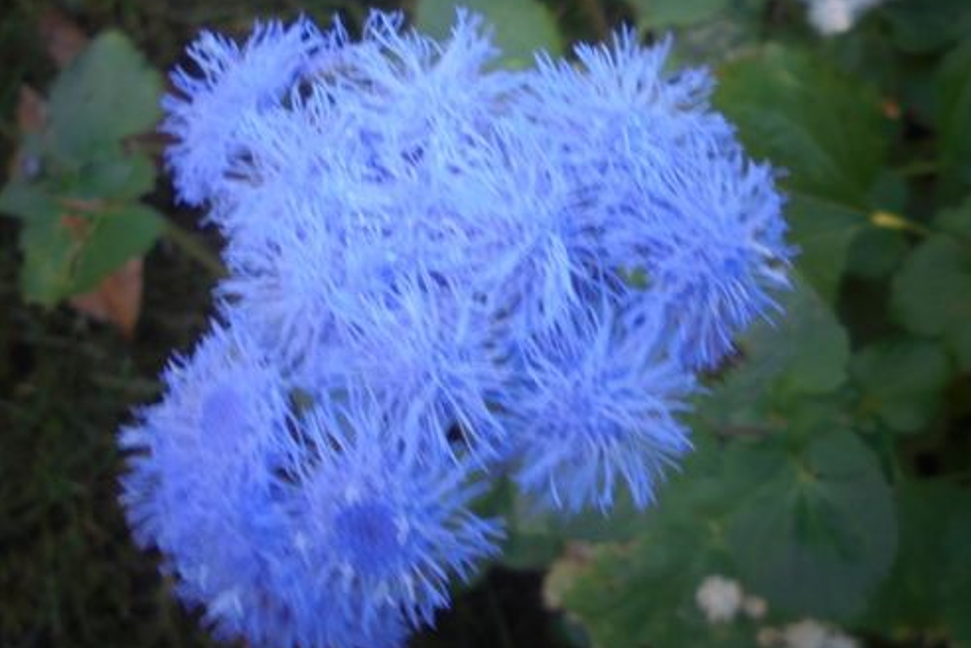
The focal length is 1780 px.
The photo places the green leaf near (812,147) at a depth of 16.1 inches.
